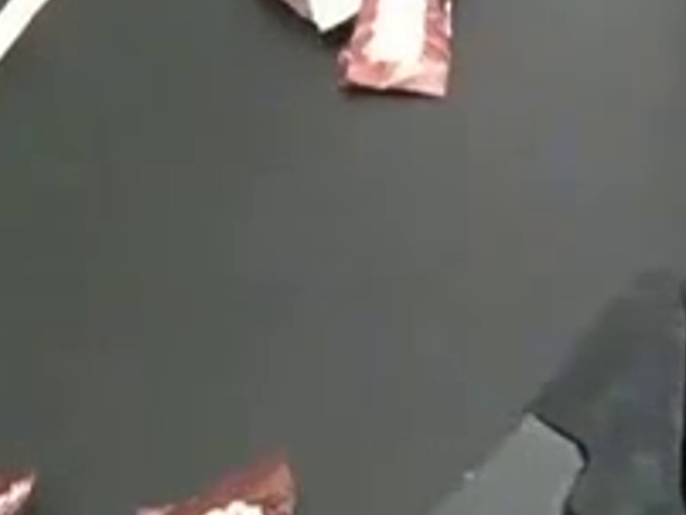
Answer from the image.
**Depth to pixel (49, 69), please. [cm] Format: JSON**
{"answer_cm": 47.9}

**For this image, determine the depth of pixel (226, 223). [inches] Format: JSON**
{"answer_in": 15.8}

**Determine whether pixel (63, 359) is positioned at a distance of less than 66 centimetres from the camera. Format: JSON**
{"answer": true}

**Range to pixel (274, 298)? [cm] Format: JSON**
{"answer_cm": 37.2}

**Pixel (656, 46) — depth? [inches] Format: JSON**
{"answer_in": 17.3}

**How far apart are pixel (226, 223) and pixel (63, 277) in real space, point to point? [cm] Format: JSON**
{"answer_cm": 5.4}

